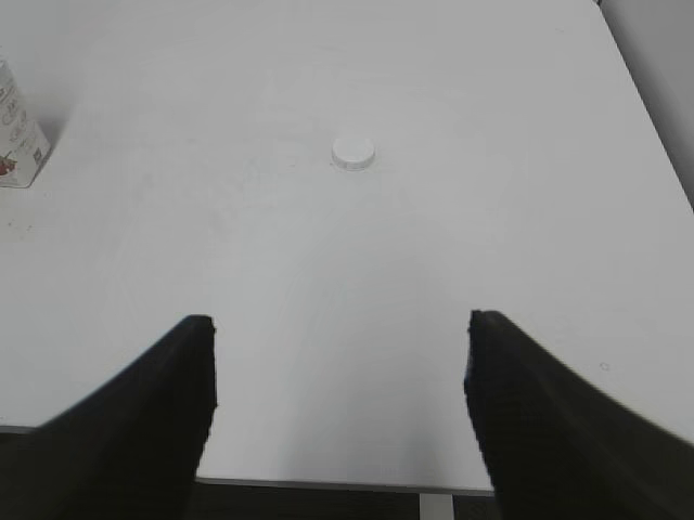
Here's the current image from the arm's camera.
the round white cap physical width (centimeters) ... 3.6
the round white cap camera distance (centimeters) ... 45.9
